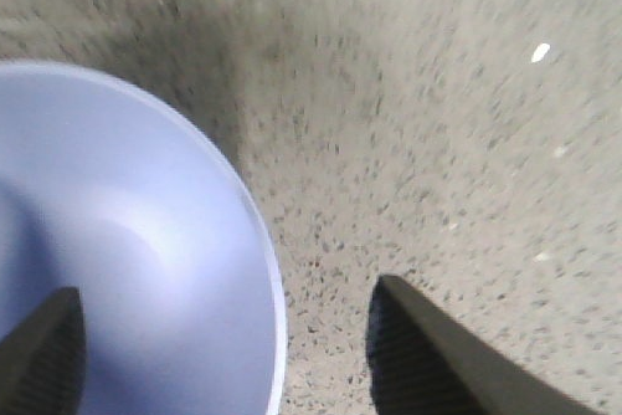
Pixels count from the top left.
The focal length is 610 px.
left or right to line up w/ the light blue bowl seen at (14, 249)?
left
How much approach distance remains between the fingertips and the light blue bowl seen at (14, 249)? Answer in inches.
4.4 inches
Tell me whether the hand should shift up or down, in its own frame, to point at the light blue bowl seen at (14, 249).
down
